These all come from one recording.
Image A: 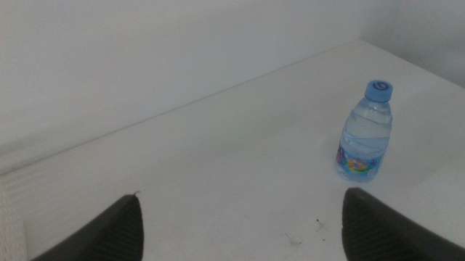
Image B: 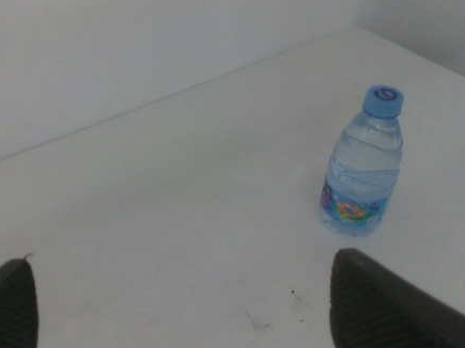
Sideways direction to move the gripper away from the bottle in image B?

Left

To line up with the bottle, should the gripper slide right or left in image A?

Right

